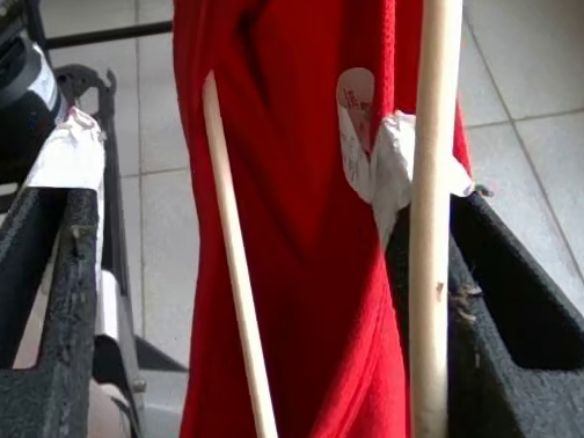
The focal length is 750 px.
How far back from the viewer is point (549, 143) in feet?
4.08

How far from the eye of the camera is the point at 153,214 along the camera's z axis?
1.21m

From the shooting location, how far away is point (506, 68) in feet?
4.41

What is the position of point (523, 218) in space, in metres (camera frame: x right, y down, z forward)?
(0.335, -0.004, 1.169)

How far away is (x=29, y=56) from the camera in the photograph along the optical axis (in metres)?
0.55

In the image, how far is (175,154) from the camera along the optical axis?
50.54 inches

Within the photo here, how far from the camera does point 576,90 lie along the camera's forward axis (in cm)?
130.5

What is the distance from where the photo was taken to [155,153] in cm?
128.0

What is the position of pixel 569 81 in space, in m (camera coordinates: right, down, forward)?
(0.457, -0.232, 1.316)

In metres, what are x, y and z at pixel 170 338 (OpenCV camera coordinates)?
(-0.176, 0.171, 1.076)

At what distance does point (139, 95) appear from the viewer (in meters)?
1.37

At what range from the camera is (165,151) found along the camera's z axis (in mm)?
1282
